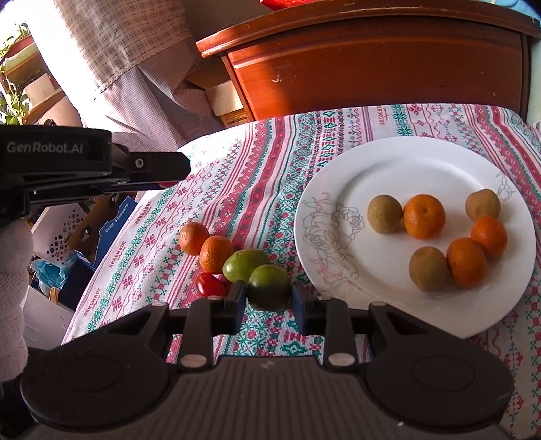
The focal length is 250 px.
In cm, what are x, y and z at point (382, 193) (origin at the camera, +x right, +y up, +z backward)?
(10.1, 3.0, -20.1)

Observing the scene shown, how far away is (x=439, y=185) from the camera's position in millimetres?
184

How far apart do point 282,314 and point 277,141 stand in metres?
0.233

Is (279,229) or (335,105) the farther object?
(335,105)

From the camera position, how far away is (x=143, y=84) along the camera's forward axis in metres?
0.429

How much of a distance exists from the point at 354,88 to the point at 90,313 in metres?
0.437

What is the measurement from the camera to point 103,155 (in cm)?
8.1

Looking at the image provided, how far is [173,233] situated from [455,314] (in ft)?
0.874

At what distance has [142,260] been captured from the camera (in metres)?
0.261

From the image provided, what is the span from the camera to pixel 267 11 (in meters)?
0.524

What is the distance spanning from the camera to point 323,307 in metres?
0.095

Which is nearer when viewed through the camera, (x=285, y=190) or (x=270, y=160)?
(x=285, y=190)

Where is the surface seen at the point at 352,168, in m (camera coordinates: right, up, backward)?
(0.081, 0.056, -0.227)

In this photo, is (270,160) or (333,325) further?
(270,160)

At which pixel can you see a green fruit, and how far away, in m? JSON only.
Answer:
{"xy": [268, 292], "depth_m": 0.133}

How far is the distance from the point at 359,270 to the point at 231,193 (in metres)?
0.172

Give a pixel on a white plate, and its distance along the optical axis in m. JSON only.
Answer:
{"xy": [389, 176], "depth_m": 0.211}

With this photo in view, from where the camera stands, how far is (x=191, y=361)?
56 mm

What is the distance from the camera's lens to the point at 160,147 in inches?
21.17
